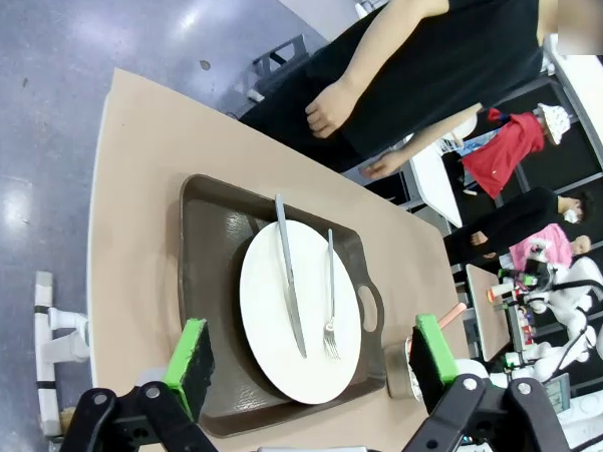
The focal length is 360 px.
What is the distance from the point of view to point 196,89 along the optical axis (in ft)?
5.899

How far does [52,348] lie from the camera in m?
0.870

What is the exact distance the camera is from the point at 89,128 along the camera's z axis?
1.237 meters

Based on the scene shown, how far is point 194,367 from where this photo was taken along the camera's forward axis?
0.379 ft

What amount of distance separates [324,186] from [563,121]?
217.3 cm

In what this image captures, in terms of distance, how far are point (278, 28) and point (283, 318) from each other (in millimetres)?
3000

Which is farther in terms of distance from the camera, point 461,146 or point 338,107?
point 461,146

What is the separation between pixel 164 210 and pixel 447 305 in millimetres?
950

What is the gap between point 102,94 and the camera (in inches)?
52.17

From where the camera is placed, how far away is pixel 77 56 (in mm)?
1255

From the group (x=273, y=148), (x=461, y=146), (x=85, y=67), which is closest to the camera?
(x=273, y=148)

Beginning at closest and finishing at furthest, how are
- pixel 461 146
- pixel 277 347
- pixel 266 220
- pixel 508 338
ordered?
1. pixel 277 347
2. pixel 266 220
3. pixel 461 146
4. pixel 508 338

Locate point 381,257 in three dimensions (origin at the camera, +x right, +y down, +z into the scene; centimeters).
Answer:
(17.3, 6.7, 77.3)

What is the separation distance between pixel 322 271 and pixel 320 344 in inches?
4.41

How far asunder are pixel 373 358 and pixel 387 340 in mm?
94

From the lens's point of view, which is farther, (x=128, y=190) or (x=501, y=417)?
(x=128, y=190)

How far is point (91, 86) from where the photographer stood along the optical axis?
1.288 metres

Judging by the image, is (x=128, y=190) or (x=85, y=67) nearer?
(x=128, y=190)

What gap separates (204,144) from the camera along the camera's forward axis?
1.521 ft

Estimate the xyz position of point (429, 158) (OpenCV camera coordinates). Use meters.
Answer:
(0.593, -0.311, 1.594)

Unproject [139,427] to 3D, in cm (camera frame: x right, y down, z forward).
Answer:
(-4.8, 5.9, 8.9)

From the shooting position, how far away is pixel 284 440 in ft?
1.304

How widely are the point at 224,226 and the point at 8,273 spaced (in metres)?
0.931
